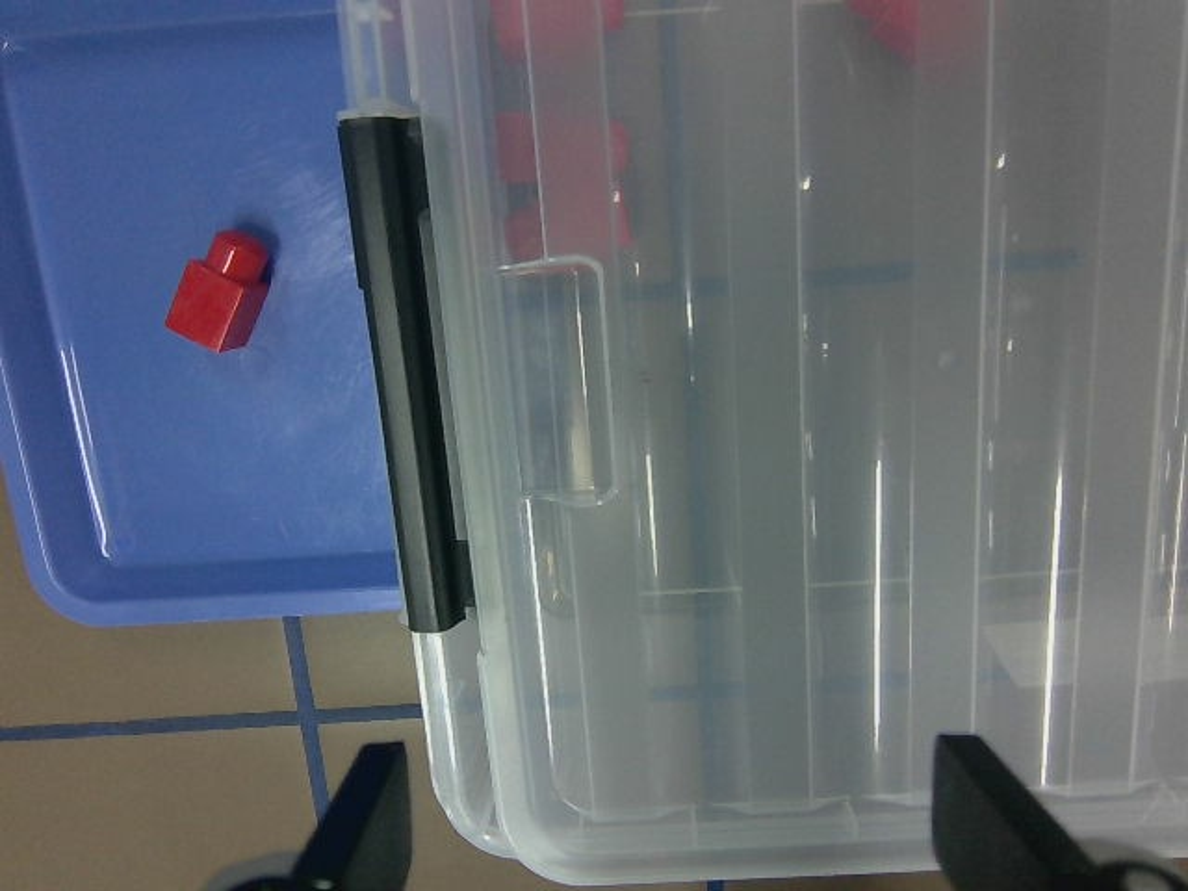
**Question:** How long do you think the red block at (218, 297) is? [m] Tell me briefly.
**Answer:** About 0.061 metres.

